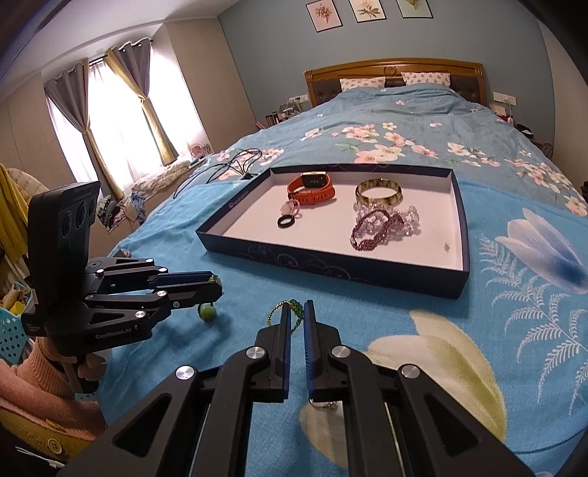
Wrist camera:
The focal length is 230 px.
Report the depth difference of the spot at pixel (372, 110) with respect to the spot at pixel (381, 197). ~72.7 cm
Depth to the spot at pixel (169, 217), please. ~43.4 cm
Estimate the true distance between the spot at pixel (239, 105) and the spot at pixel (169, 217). ~264.7 cm
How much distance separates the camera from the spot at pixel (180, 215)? ~41.6 cm
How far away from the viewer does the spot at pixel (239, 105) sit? ~233.8 cm
